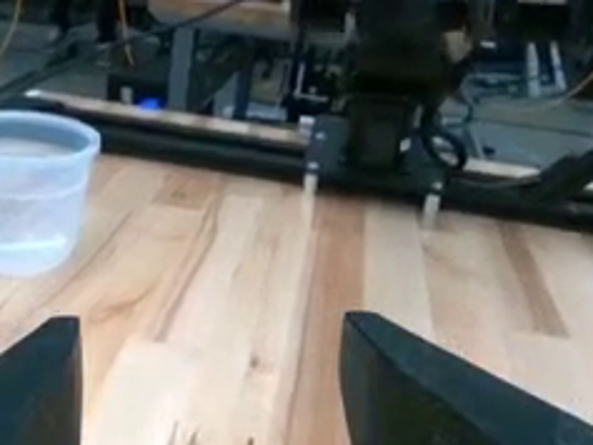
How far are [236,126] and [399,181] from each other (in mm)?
231

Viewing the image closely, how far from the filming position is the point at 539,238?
0.730m

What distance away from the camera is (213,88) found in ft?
7.875

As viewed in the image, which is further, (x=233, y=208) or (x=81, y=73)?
(x=81, y=73)

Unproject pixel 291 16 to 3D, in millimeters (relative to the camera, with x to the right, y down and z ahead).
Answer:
(-6, -141, 561)

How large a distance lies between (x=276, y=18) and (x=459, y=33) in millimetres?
1420

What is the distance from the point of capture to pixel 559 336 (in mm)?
559

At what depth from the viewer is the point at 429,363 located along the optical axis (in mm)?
93

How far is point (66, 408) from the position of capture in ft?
0.286

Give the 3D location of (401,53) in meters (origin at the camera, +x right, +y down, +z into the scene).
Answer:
(0.083, -0.139, 0.692)

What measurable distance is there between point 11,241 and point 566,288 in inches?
15.73

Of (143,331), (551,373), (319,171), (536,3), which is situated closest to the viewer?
(143,331)

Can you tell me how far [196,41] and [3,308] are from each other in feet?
5.547

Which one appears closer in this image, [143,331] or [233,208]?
[143,331]

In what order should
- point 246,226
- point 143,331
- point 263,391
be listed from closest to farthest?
point 263,391 < point 143,331 < point 246,226

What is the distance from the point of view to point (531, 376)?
0.502 m

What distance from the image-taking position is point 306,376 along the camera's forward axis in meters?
0.455

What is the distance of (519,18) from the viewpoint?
0.566 m

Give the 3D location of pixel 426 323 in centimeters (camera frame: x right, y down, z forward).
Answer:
(7.9, 6.4, 54.1)

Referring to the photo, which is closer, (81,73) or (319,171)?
(319,171)

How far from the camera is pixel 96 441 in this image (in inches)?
14.46

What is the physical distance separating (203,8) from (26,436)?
1.919 metres
